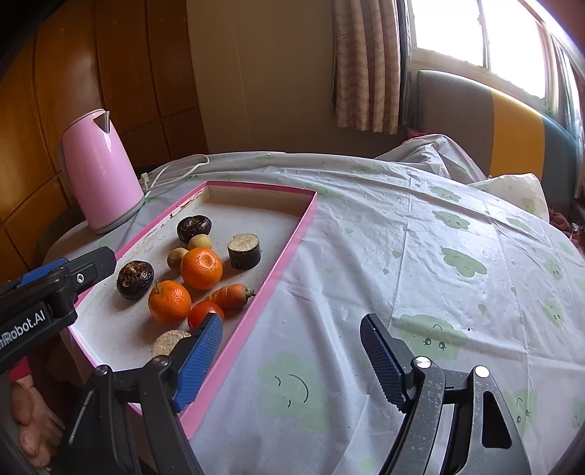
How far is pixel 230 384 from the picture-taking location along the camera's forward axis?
0.139 metres

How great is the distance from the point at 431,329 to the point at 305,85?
1352mm

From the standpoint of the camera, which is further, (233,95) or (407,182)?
(233,95)

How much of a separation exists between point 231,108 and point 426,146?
1316 mm

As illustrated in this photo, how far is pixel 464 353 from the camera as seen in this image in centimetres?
13.5

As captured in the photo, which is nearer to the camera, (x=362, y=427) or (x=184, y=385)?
(x=184, y=385)

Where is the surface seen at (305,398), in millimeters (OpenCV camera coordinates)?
(10, 97, 130)

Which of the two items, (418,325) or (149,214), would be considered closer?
(418,325)

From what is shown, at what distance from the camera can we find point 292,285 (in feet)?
0.687

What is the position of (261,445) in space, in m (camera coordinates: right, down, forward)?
(-0.019, 0.122, 0.105)

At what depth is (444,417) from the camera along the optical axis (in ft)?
0.328

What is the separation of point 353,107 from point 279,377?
1.130 meters

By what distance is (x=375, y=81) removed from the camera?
2.389 ft

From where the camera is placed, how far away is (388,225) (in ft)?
0.904

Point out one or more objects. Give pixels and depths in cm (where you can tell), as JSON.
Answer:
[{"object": "cloud-print tablecloth", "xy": [420, 263], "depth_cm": 22.2}, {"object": "pink-rimmed tray", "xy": [289, 252], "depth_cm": 22.1}, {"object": "carrot", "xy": [228, 295], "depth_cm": 17.8}, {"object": "tomato", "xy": [204, 313]}]

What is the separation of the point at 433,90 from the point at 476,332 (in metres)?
1.025

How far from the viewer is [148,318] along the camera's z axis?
18.0 centimetres

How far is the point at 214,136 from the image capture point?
1509mm
